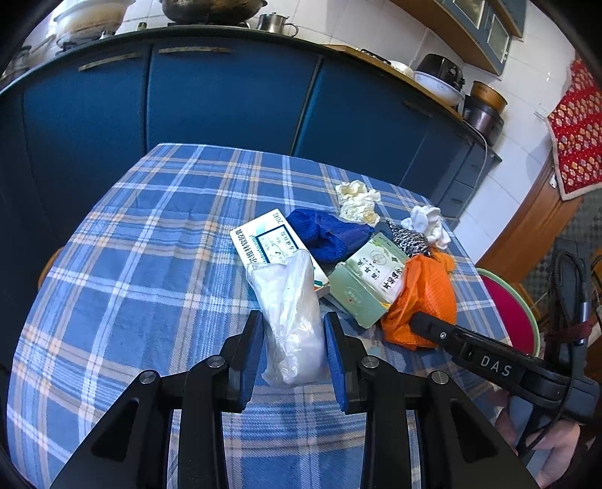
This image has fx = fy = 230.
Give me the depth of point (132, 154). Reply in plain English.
Measured from the camera, point (132, 154) is 40.4 centimeters away.

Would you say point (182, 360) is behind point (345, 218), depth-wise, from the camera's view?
nope

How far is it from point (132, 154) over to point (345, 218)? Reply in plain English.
The estimated distance from point (345, 218) to point (132, 154) is 50.0 centimeters.

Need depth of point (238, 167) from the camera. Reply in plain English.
In camera coordinates, point (238, 167) has a depth of 32.6 centimeters.

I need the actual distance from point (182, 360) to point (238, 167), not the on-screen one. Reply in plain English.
The Euclidean distance from point (182, 360) to point (238, 167) measures 28.3 centimeters.

